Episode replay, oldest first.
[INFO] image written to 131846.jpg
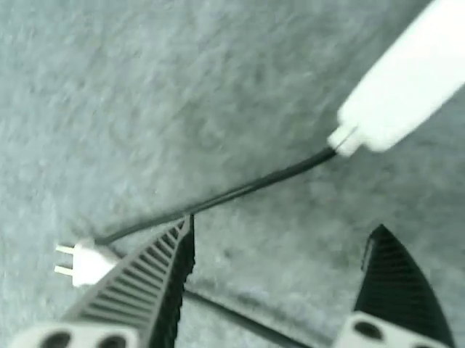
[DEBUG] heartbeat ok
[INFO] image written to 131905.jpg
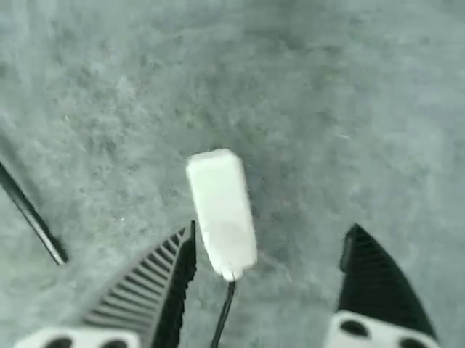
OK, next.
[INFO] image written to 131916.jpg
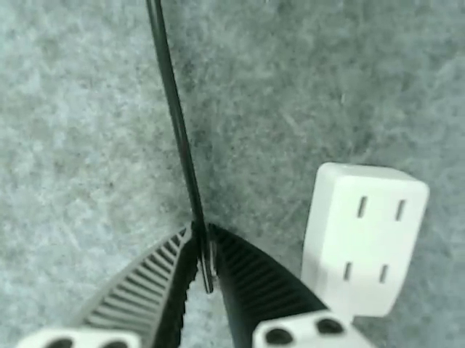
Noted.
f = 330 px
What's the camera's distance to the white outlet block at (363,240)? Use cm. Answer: about 10.2 cm
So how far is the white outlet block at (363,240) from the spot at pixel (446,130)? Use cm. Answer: about 4.9 cm
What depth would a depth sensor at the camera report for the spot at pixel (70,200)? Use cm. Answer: about 11.5 cm
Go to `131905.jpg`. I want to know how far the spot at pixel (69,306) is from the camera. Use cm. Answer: about 16.2 cm
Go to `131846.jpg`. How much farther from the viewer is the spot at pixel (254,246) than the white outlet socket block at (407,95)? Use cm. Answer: about 5.3 cm
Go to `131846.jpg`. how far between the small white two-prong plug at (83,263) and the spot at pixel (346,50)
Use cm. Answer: about 16.2 cm
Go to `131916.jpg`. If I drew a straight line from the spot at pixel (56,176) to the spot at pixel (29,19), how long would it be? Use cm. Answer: about 4.9 cm
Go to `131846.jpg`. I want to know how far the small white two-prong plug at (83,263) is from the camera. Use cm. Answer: about 17.5 cm
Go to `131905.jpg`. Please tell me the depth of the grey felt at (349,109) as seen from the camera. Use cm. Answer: about 15.5 cm
